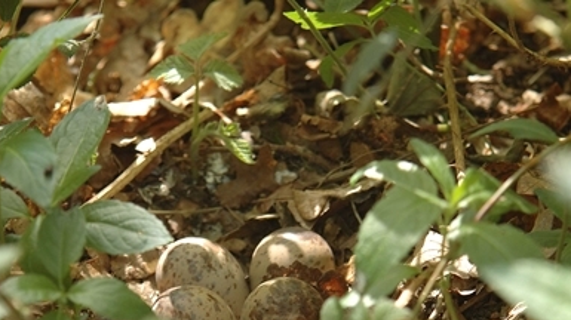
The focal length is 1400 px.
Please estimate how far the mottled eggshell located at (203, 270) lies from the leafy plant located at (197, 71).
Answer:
Approximately 10.3 cm
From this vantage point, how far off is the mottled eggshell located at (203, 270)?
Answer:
Approximately 59.9 cm
